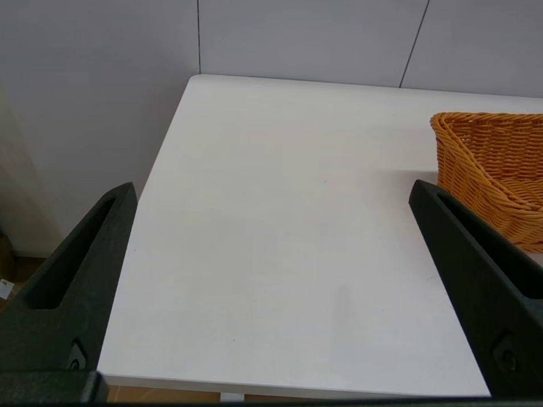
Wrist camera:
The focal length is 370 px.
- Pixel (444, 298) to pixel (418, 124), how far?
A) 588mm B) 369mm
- B
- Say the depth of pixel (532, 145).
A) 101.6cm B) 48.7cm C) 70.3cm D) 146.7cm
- B
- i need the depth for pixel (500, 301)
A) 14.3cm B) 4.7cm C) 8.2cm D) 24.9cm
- C
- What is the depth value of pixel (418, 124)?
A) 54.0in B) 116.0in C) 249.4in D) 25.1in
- D
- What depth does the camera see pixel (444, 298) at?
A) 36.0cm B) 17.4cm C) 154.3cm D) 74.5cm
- A
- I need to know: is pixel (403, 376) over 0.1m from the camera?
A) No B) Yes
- B
